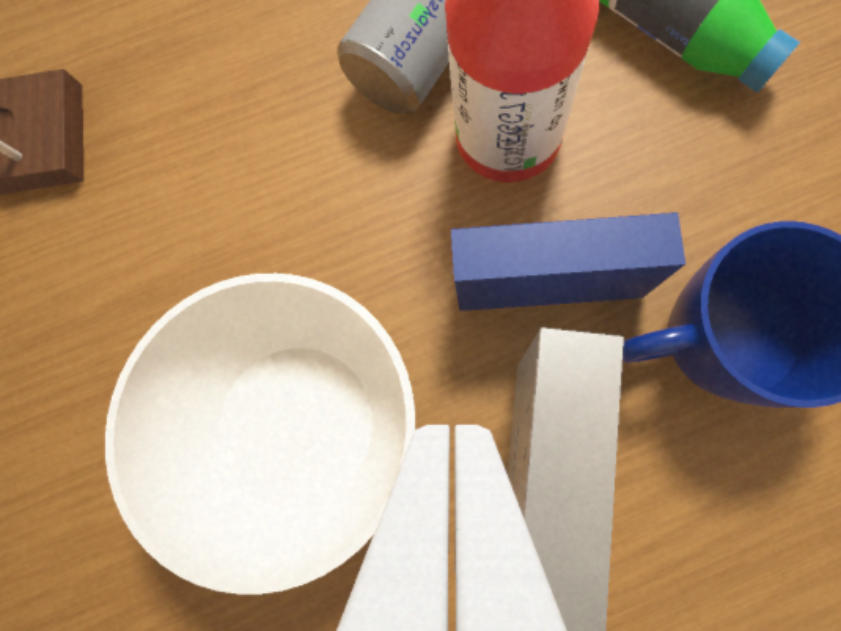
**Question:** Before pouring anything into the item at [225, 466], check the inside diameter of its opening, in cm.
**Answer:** 13.0 centimetres

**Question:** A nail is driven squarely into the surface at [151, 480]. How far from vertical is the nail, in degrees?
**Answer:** 70°

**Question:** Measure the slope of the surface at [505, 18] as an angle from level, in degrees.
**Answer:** 58°

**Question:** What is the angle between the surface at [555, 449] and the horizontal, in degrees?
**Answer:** 0°

